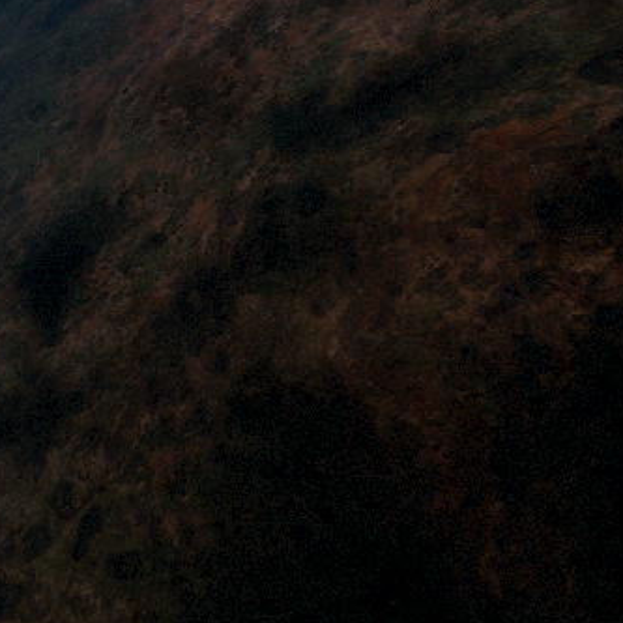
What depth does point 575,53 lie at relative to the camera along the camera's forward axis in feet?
9.81

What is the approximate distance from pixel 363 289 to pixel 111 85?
3.60 m

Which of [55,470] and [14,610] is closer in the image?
[14,610]

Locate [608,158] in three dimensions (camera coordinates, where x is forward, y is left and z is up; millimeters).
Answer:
(2575, -1156, 625)

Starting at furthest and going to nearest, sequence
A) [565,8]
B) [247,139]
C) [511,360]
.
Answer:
[247,139], [565,8], [511,360]

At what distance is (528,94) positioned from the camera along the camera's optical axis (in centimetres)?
295

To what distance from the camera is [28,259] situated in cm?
421

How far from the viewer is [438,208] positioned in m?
2.75

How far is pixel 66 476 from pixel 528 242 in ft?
7.75

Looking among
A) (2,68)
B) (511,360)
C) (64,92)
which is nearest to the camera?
(511,360)

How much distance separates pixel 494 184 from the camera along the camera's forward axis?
270 centimetres

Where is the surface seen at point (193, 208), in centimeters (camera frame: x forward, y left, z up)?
(367, 76, 66)

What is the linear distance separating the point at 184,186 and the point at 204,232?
0.53 meters

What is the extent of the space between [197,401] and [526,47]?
2.42 metres

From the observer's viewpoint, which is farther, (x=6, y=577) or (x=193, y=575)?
(x=6, y=577)

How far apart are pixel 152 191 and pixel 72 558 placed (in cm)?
234

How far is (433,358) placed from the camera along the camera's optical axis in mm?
2389

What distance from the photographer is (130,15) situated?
574 cm

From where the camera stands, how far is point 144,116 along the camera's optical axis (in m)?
4.50

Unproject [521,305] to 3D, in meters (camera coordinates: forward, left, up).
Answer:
(2.36, -0.74, 0.03)

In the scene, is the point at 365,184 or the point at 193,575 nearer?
the point at 193,575

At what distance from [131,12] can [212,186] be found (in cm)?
335

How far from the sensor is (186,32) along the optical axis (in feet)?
16.2
